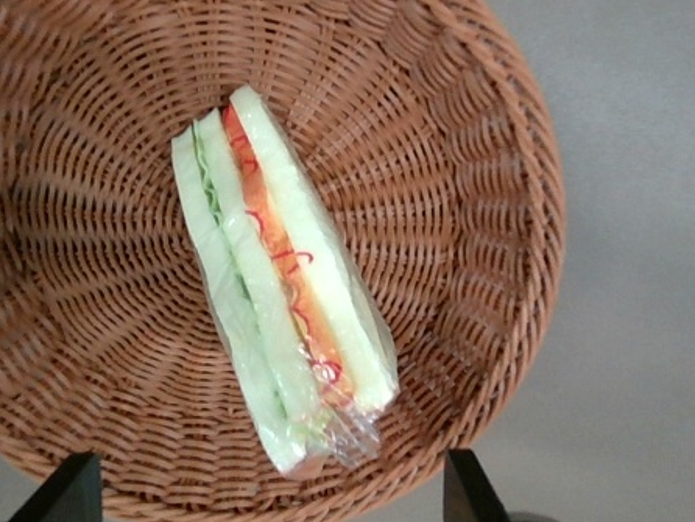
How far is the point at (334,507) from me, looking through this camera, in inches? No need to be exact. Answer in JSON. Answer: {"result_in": 12}
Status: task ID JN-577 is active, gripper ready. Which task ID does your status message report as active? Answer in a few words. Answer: Task ID JN-577
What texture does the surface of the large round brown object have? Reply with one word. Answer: Woven
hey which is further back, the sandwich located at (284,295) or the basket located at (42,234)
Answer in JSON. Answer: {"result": "basket"}
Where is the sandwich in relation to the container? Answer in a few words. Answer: Inside the basket
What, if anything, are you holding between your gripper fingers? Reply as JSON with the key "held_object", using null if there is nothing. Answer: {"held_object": null}
